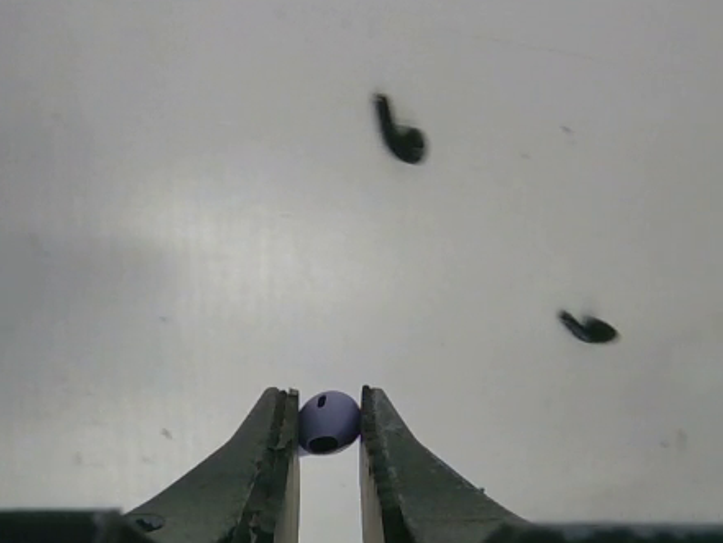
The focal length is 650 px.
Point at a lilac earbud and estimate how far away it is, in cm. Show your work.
Location: (327, 430)
Edges: (329, 391), (329, 451)
Span in the image = 451 − 391 = 60 px
Actual span ≈ 1.4 cm
Distance = focal length × actual span ÷ span in the image = 650 × 1.4 ÷ 60 = 15.2 cm
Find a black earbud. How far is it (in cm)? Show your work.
Location: (404, 140)
Edges: (375, 110), (422, 158)
Span in the image = √((422 − 375)² + (158 − 110)²) = 67 px
Actual span ≈ 2.9 cm
Distance = focal length × actual span ÷ span in the image = 650 × 2.9 ÷ 67 = 28.1 cm
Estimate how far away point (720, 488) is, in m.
0.429
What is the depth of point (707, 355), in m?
0.393
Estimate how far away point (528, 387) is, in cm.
33.9
